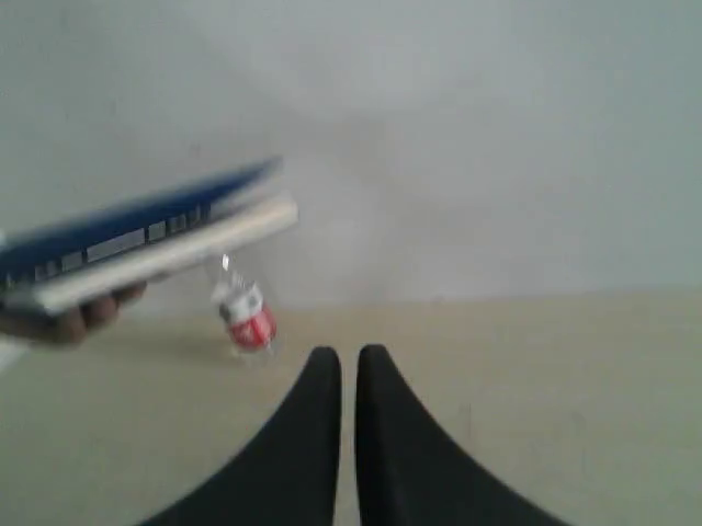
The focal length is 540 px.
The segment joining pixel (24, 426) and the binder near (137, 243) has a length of 75.4 cm.
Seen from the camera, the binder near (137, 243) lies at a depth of 25.3 cm.
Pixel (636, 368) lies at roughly 59.2 cm from the camera.
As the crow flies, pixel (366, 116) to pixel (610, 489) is 47.0 cm.
